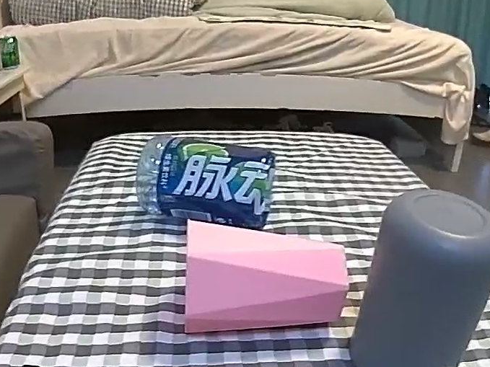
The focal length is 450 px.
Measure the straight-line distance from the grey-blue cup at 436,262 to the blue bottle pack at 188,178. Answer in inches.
Roughly 9 in in a straight line.
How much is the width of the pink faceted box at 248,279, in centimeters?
Best guess: 6 cm.
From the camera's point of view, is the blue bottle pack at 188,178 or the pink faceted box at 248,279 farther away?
I think the blue bottle pack.
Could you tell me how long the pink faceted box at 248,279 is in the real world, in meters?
Probably 0.09 m.
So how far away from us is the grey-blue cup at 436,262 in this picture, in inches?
8 in.
